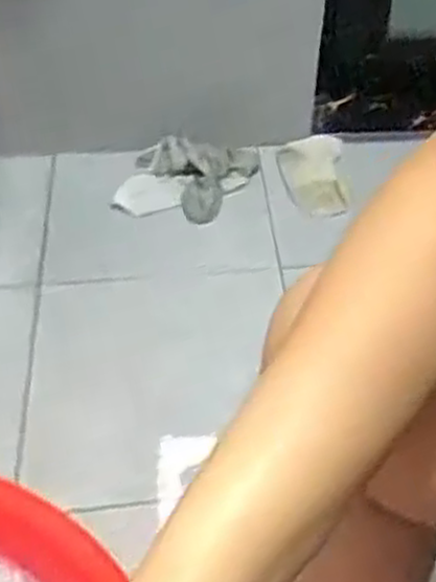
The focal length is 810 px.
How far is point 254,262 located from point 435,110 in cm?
42.8

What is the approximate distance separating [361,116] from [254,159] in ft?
0.75

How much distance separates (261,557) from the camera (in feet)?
0.97

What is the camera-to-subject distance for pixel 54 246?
1.06 metres

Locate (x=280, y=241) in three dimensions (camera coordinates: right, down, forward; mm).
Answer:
(83, -66, 1059)

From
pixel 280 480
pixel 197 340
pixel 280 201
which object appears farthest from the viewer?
pixel 280 201

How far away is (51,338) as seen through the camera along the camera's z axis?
975 millimetres

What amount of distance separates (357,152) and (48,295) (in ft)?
1.57

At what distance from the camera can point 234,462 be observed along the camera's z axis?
0.31 metres

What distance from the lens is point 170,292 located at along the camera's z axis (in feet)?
3.35

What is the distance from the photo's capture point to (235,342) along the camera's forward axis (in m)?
0.99

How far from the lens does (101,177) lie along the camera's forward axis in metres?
1.13

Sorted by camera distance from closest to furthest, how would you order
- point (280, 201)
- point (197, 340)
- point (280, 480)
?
point (280, 480)
point (197, 340)
point (280, 201)

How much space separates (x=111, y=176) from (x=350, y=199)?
13.16 inches

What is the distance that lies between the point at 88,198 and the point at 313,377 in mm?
840

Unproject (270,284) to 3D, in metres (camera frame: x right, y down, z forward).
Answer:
(0.067, -0.010, 1.027)

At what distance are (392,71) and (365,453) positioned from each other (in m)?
1.00

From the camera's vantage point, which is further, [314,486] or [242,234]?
[242,234]

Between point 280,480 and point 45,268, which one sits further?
point 45,268

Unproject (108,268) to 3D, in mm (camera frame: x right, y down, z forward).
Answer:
(-135, -31, 1039)

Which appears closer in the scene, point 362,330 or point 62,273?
point 362,330

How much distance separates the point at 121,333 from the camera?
98.9 centimetres

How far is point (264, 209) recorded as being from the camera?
109.2 centimetres
